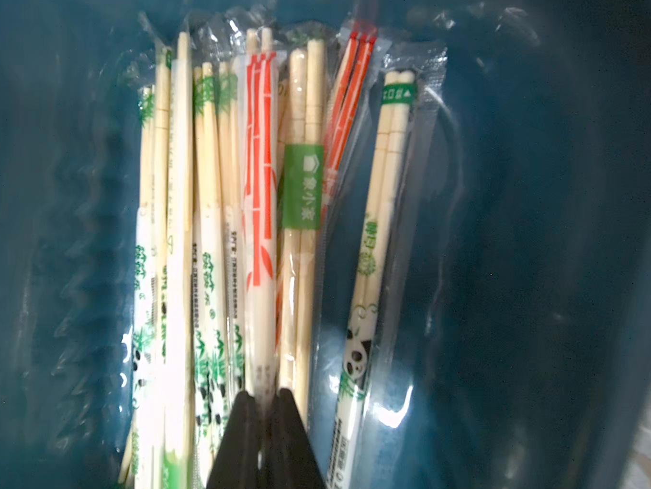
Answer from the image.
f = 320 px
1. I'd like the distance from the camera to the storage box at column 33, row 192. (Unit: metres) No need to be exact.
Roughly 0.10 m.
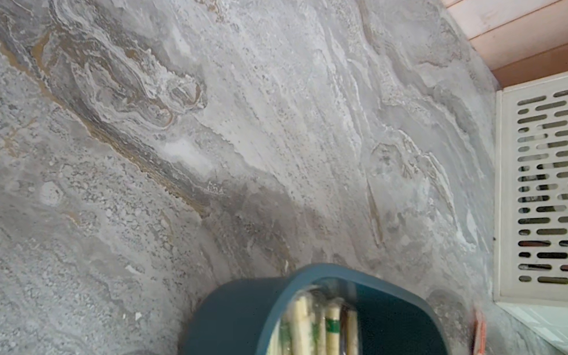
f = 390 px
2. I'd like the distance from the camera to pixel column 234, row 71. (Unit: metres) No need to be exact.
Roughly 0.25 m.
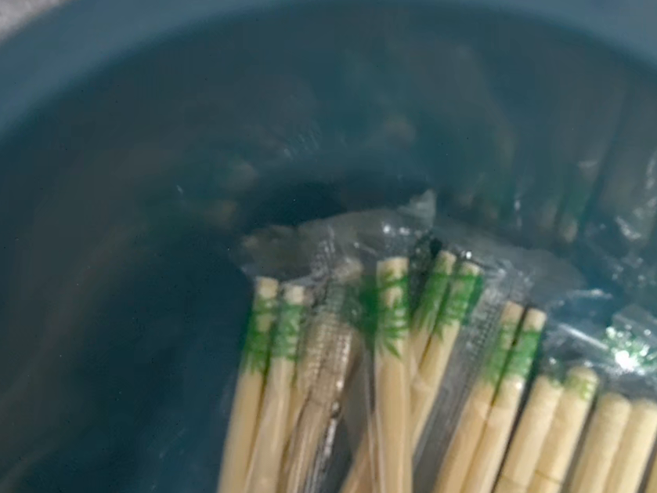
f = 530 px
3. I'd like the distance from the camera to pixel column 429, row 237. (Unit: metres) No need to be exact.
Roughly 0.10 m.
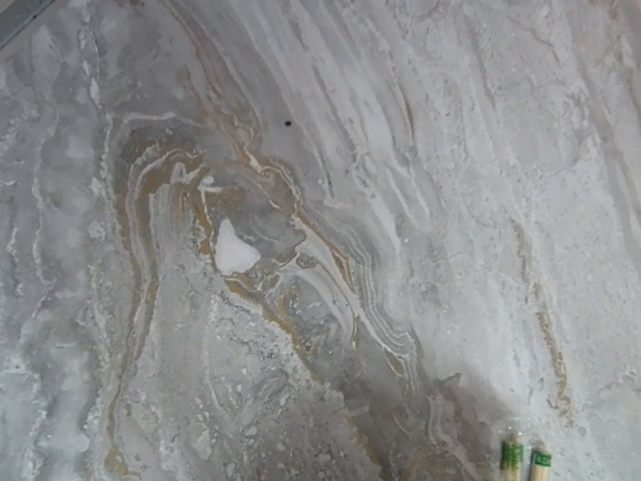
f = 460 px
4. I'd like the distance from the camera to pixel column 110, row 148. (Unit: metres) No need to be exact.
Roughly 0.17 m.
